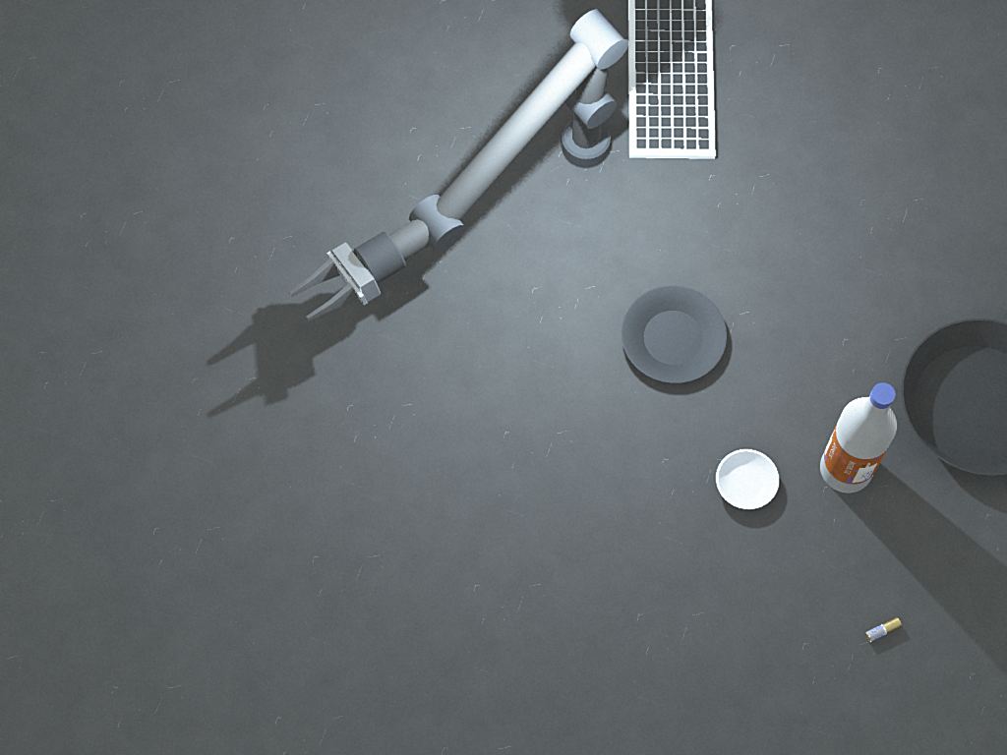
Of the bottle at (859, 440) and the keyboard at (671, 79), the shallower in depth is the bottle.
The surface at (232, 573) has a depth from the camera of 2.69 m.
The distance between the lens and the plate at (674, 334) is 2.81 m.
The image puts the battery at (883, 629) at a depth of 2.64 m.
